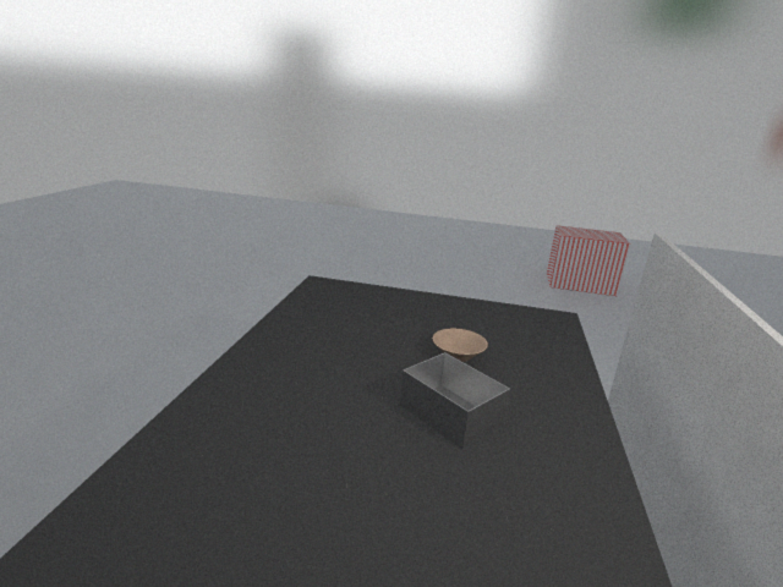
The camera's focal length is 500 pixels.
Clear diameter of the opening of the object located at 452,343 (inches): 5
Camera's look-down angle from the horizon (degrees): 22
